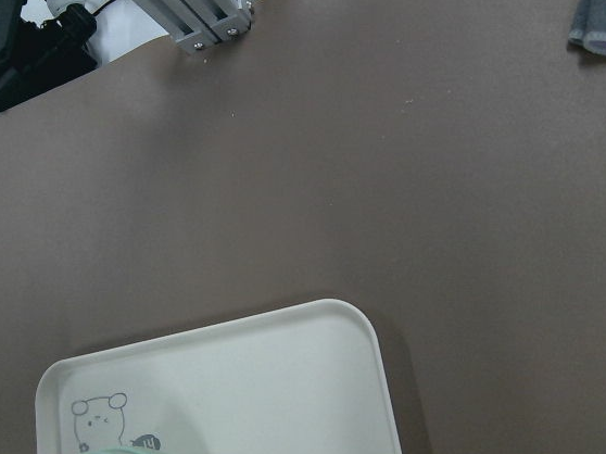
Question: Quick one: depth of pixel (187, 225)? Roughly is fine. Tell me briefly.
Answer: Looking through the camera, pixel (187, 225) is about 42 centimeters away.

Question: Quick one: depth of pixel (431, 236)? Roughly is fine. Tell me briefly.
Answer: The photo places pixel (431, 236) at a depth of 34 centimeters.

Question: Can you see whether pixel (92, 261) or pixel (360, 123) is farther from the camera? Use a full sentence.
Answer: Given pixel (92, 261) and pixel (360, 123), the farther one from the lens is pixel (92, 261).

Question: Check whether the distance from the camera to pixel (442, 185) is below 60 centimeters. Write 1 for yes and 0 for no.
Answer: 1

Question: Could you tell me how far apart pixel (187, 225) and pixel (431, 236) really are? Roughly is fine. Tell me briefly.
Answer: From pixel (187, 225) to pixel (431, 236) it is 20 centimeters.

